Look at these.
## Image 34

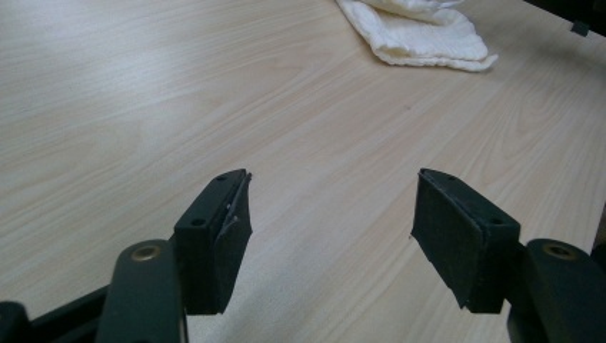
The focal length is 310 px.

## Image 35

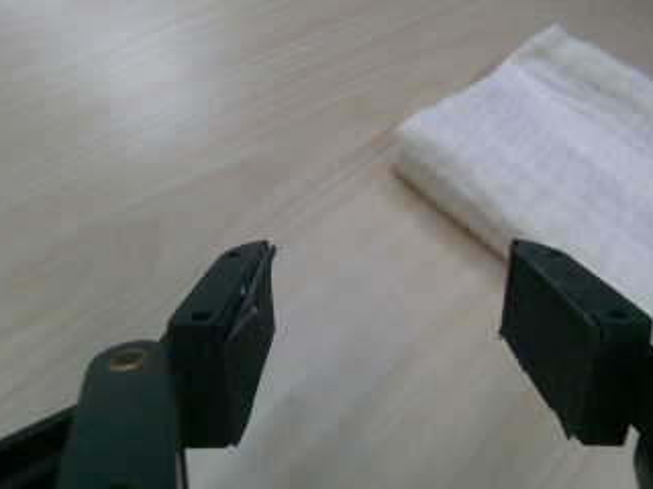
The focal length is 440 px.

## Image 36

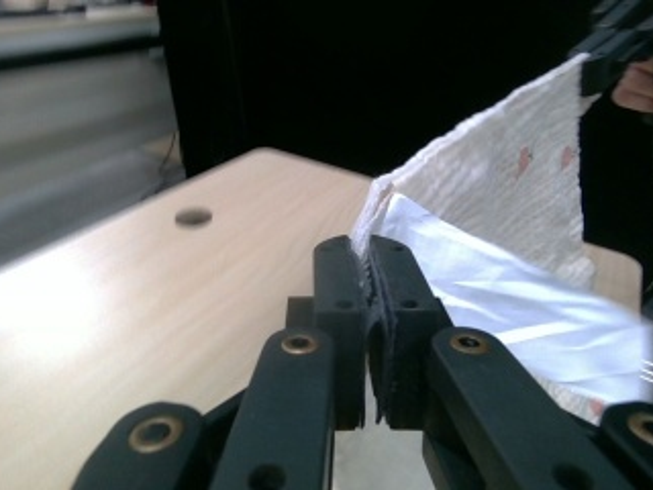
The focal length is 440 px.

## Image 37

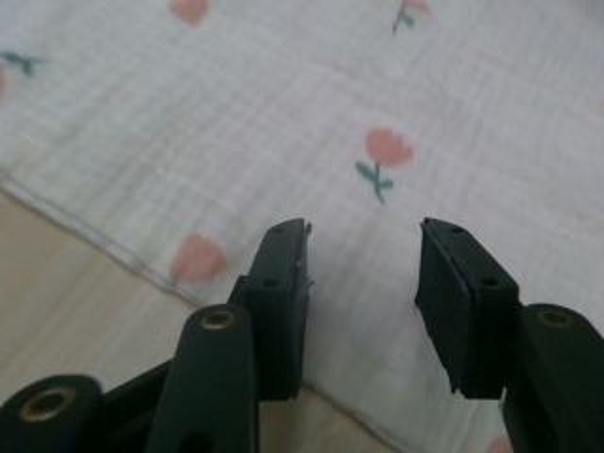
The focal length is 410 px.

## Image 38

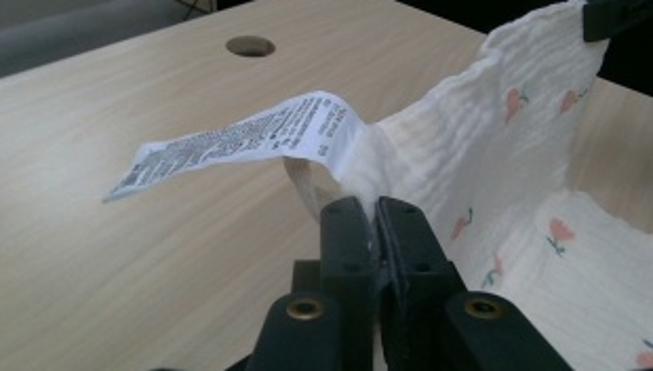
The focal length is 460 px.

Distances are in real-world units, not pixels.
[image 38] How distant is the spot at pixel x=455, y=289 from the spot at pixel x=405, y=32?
About 509 millimeters, straight-line.

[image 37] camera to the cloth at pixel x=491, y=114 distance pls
The depth is 163 millimeters.

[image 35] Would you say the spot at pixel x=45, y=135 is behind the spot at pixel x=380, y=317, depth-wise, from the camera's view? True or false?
true

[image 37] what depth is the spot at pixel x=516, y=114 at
It's about 164 millimeters away.

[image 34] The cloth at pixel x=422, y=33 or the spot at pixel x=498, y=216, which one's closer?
Should be the spot at pixel x=498, y=216.

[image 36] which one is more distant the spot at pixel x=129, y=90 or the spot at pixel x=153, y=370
It would be the spot at pixel x=129, y=90.

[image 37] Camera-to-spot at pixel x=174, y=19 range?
It's about 173 millimeters away.

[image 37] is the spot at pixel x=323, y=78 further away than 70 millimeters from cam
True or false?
true

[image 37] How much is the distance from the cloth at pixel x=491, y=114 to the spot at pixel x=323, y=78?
Best guess: 70 millimeters.

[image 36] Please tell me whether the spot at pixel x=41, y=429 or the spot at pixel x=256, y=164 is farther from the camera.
I think the spot at pixel x=256, y=164.

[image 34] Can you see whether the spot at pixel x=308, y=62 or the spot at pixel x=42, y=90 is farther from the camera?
It would be the spot at pixel x=308, y=62.

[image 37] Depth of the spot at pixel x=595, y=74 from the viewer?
Around 181 millimeters.

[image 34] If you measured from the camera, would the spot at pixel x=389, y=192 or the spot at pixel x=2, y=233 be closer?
The spot at pixel x=2, y=233, I think.

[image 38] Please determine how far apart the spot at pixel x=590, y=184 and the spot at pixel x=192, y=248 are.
I get 304 millimeters.

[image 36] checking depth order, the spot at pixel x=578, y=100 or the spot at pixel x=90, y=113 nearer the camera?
It looks like the spot at pixel x=578, y=100 is nearer.

